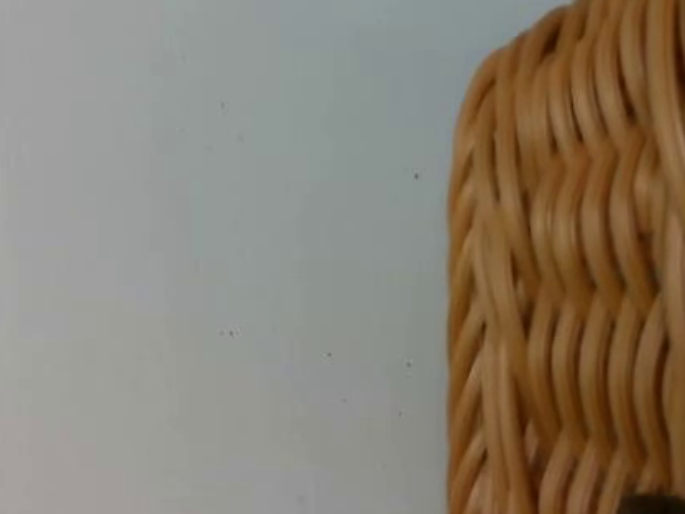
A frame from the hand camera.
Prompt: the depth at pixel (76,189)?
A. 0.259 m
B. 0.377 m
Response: A.

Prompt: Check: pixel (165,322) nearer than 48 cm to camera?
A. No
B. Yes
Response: B.

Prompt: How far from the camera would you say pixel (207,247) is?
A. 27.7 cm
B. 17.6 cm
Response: A.

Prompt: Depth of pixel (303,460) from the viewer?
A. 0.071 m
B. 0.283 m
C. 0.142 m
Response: B.

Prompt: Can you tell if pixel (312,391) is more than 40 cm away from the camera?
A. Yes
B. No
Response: B.

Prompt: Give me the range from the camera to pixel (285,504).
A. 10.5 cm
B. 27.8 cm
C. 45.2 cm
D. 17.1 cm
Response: B.

